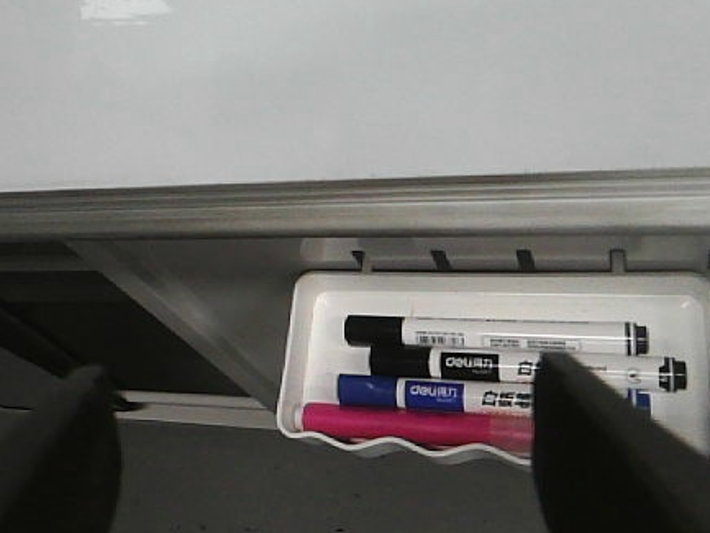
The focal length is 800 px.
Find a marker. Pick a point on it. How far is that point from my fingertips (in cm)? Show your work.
Where the fingertips would meet: at (324, 419), depth ≈ 11.7 cm
Marker: at (402, 332), depth ≈ 40.6 cm
Forward = object depth - fingertip depth = 40.6 - 11.7 = 28.9 cm
Right of the fingertips ≈ 4.1 cm
Down from the fingertips ≈ 3.5 cm
Distance = √(forward² + right² + down²) = √(28.9² + 4.1² + 3.5²) = 29.4 cm
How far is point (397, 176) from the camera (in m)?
0.26
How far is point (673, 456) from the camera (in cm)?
8.4
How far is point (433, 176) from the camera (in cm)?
25.6
